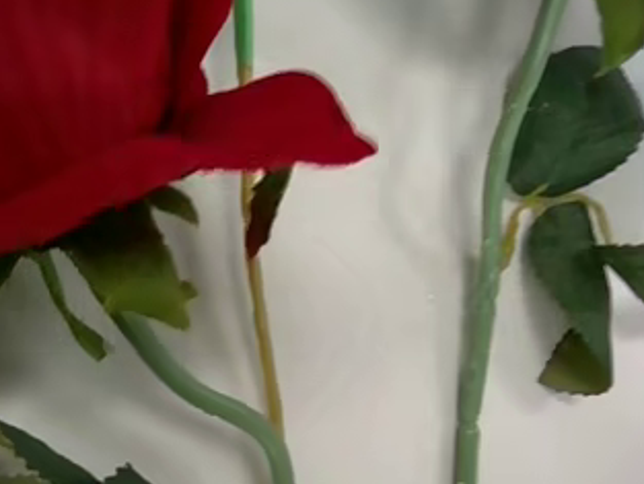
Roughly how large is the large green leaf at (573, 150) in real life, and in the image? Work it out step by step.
True span ≈ 3.0 cm
Edges: (555, 196), (606, 74)
Apparent span = √((606 − 555)² + (196 − 74)²) = 132 px
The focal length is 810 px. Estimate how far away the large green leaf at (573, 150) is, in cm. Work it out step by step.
Depth = focal length × true span ÷ apparent span = 810 × 3.0 ÷ 132 = 18.4 cm
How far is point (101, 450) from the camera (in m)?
0.151
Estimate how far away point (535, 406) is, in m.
0.212
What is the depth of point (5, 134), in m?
0.085
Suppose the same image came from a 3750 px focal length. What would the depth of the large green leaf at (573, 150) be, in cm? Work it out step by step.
Depth = focal length × true span ÷ apparent span = 3750 × 3.0 ÷ 132 = 85.2 cm
